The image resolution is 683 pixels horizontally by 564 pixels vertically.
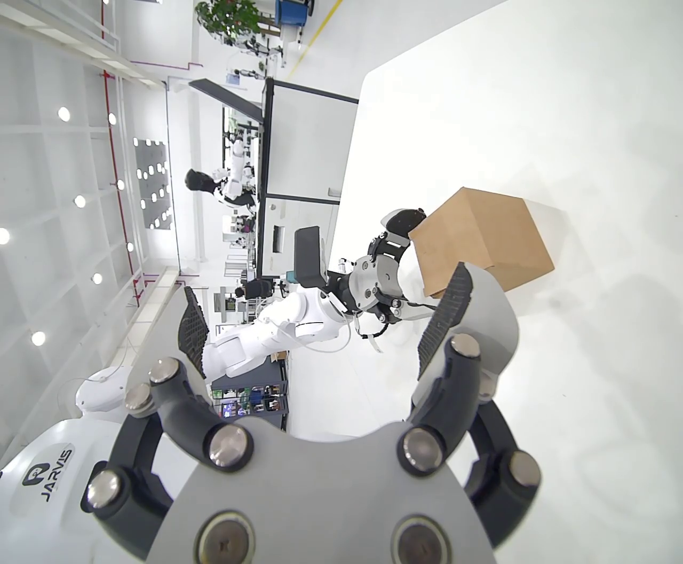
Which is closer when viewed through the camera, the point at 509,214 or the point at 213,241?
the point at 509,214

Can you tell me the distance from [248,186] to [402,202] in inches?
69.98

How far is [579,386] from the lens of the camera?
0.652 feet

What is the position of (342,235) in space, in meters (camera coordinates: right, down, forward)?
(0.038, -0.112, 0.727)

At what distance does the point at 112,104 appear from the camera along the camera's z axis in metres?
5.32

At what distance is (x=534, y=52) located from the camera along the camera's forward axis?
232 mm

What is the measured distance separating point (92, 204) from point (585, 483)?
293.59 inches

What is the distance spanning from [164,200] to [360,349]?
7.01 metres

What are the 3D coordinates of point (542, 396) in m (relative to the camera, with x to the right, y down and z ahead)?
(0.205, 0.115, 0.228)

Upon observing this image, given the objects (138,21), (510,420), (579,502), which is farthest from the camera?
(138,21)

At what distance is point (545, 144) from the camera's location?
22.9 cm

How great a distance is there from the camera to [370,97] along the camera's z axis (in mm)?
589

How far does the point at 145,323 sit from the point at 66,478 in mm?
6878

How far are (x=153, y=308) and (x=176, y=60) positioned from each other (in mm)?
5683

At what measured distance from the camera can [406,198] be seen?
45.1 centimetres

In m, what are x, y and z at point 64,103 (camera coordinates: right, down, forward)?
(-4.957, -3.244, 4.383)

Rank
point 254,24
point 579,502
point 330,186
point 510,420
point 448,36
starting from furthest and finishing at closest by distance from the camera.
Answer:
point 254,24 > point 330,186 > point 448,36 > point 510,420 > point 579,502

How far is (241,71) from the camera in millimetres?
5461

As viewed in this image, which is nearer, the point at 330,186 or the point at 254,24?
the point at 330,186

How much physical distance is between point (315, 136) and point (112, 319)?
21.998 ft

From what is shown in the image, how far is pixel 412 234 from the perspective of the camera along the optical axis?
29.0cm

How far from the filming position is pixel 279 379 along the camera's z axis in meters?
4.67

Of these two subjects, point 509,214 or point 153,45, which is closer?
point 509,214
